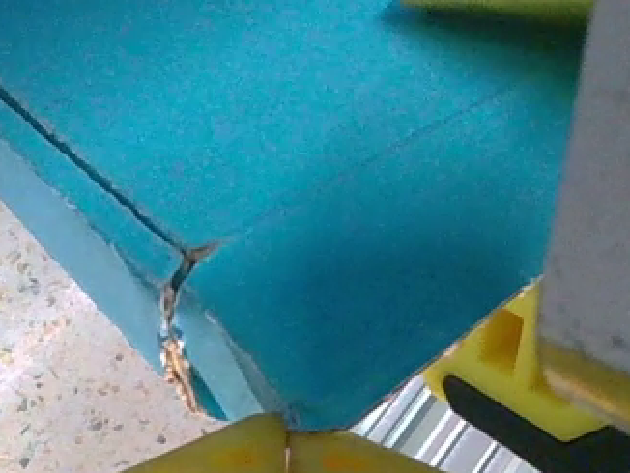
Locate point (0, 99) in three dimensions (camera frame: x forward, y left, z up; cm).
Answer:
(12.7, 5.5, 2.4)

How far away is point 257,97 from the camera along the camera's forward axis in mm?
123

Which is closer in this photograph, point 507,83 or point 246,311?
point 246,311

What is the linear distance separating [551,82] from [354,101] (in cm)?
3.3

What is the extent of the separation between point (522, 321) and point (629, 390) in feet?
0.303

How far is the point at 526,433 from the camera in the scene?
123 millimetres

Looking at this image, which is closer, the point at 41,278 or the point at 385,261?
the point at 385,261

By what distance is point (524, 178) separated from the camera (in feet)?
0.370

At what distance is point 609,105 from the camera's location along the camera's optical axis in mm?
45

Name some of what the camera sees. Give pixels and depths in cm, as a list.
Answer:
- paper box (238, 109): 12.1 cm

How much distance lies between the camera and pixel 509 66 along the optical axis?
5.09 inches

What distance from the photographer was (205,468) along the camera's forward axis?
0.254 feet

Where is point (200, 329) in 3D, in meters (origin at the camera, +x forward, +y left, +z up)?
(0.097, 0.015, -0.012)

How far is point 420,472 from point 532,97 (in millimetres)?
70

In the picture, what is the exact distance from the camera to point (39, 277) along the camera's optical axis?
0.699 feet

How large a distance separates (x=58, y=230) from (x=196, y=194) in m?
0.030

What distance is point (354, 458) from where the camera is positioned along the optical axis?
0.263 feet
